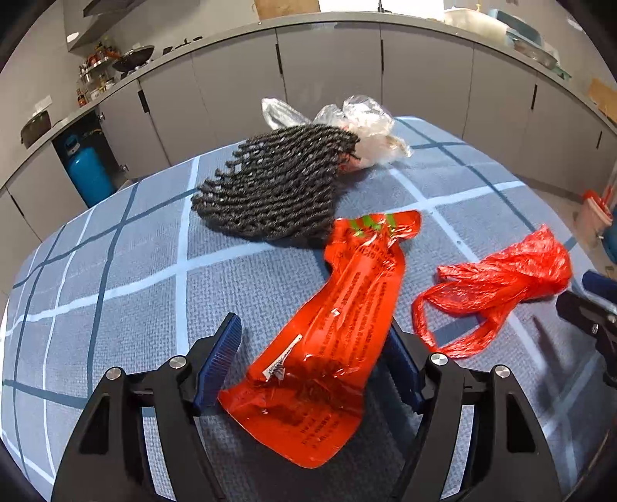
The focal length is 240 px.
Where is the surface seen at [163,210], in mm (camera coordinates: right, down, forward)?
(-157, -48, 228)

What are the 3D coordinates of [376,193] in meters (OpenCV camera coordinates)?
(0.064, -0.055, 0.205)

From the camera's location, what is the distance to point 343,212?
19.3cm

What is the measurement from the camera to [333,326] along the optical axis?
0.099 m

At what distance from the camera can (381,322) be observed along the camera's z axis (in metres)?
0.098

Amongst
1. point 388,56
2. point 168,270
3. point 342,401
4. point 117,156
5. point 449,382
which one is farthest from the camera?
point 117,156

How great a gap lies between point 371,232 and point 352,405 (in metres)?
0.090

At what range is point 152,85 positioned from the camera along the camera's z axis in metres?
0.846

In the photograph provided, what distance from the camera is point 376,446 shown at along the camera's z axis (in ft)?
0.282

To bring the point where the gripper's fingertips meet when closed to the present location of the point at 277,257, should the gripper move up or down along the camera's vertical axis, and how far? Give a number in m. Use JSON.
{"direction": "up", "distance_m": 0.032}

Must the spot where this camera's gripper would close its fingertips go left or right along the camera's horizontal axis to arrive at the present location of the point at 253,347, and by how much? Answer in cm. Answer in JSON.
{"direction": "left", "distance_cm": 3.0}

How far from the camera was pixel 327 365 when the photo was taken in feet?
0.292

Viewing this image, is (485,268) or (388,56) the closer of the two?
(485,268)

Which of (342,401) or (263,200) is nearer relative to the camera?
(342,401)

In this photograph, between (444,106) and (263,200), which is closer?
(263,200)

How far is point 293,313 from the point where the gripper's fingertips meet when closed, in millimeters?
12

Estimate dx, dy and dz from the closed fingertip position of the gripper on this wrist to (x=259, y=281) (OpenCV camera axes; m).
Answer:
(-0.031, -0.016, 0.026)

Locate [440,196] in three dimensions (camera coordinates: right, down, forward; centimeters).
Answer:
(12.7, -5.4, 19.6)

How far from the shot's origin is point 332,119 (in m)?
0.192

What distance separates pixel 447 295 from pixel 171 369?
0.152 m

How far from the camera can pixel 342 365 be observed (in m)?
0.088

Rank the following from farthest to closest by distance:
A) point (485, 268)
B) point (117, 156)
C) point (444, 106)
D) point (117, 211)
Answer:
point (117, 156) → point (444, 106) → point (117, 211) → point (485, 268)

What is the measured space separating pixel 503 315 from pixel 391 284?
9.2 cm

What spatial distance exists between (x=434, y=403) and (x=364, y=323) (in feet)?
0.161

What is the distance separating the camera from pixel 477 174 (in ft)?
0.713

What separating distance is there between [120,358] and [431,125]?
504 mm

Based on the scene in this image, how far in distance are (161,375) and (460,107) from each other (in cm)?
127.0
